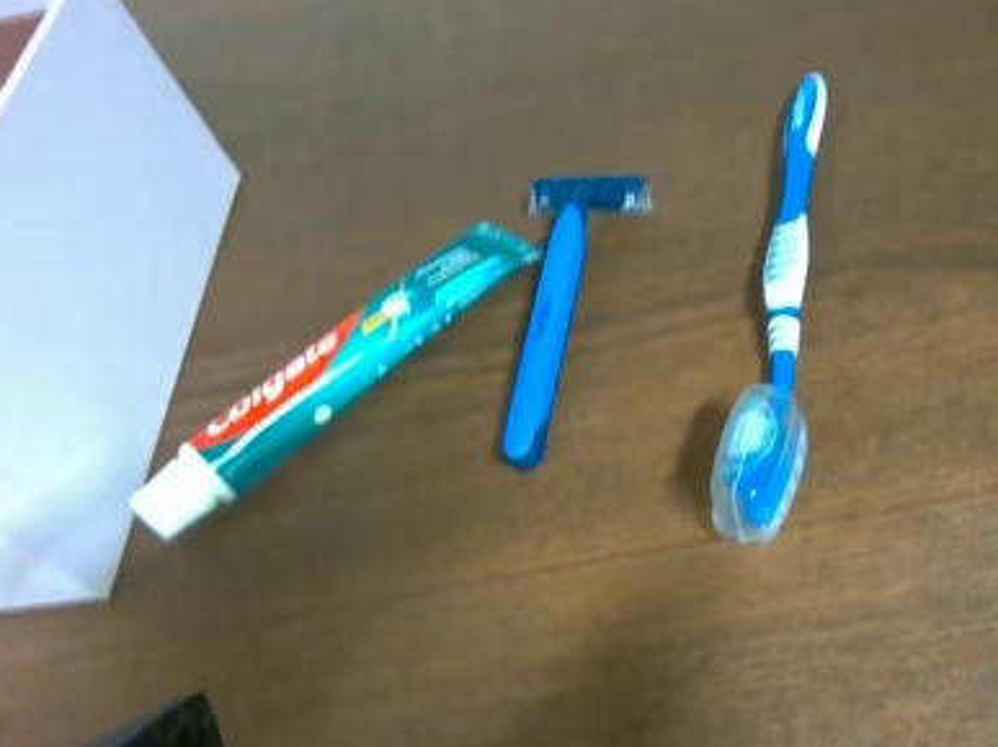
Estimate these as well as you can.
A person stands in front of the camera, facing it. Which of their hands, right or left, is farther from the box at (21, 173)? left
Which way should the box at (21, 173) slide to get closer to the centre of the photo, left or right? right
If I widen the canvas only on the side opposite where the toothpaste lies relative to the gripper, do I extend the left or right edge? right
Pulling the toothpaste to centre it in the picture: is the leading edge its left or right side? right
